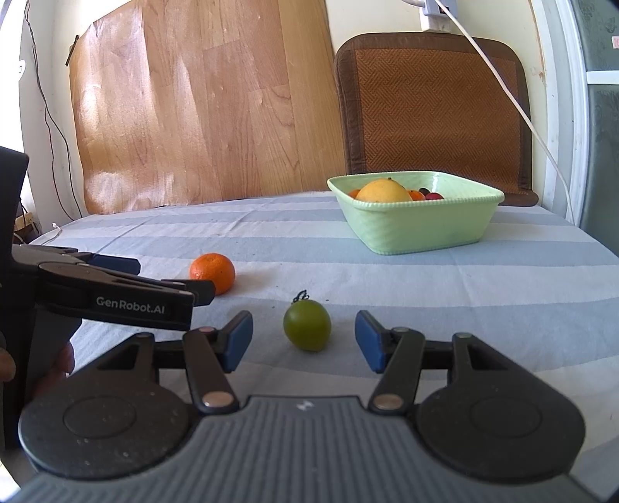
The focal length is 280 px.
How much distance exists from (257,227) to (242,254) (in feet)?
0.277

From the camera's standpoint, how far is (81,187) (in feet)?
2.267

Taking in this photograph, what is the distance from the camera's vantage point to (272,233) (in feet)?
1.145

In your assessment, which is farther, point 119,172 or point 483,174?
point 119,172

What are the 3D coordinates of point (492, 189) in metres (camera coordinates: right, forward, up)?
(0.208, 0.263, 0.064)

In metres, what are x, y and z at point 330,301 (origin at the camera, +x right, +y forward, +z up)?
(0.021, 0.207, -0.039)

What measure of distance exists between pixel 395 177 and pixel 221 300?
0.292m

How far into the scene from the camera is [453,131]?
444 mm

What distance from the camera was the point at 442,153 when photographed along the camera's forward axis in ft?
1.534

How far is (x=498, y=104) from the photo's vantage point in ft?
1.311

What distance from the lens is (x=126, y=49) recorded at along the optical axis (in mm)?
488

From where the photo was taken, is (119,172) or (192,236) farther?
(119,172)

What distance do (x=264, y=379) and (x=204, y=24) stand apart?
65.8 centimetres

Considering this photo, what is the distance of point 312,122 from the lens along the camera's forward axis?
511mm

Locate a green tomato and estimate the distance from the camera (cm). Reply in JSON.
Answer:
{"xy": [306, 325], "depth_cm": 15.8}

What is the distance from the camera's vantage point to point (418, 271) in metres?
0.229

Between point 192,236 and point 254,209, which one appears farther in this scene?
point 254,209

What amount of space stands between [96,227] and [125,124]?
278 millimetres
